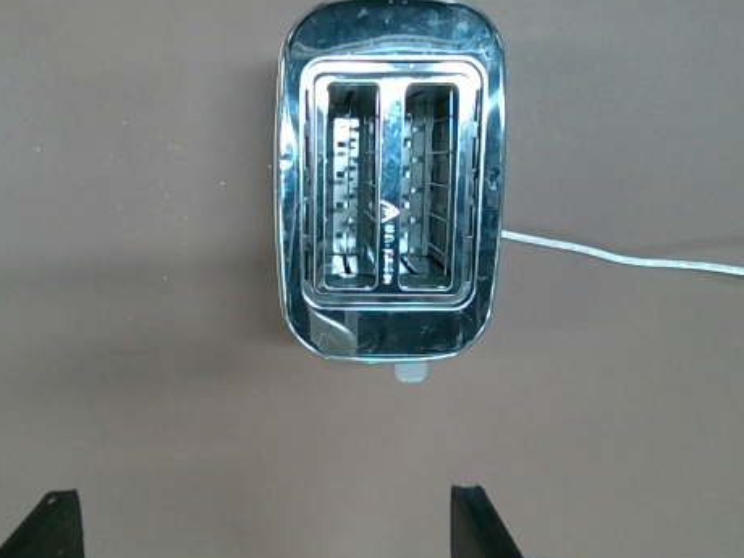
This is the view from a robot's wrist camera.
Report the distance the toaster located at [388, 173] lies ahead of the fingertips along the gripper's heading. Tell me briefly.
Along the tool axis, the toaster located at [388, 173] sits beyond the tool tip by 270mm.
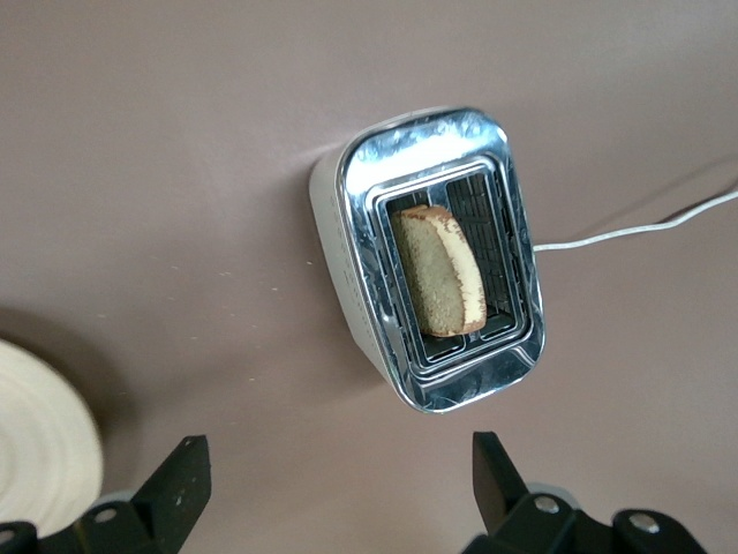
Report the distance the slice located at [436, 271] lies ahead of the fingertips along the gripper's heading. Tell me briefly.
Along the tool axis, the slice located at [436, 271] sits beyond the tool tip by 178mm.
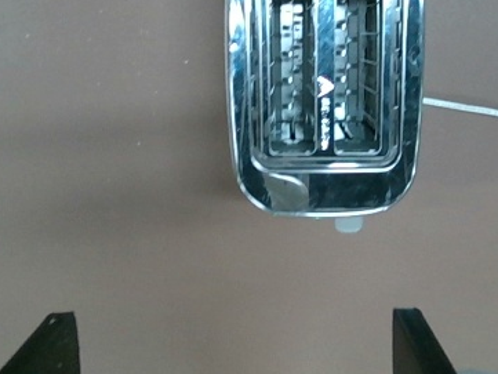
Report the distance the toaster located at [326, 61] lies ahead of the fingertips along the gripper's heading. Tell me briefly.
Along the tool axis, the toaster located at [326, 61] sits beyond the tool tip by 263mm.
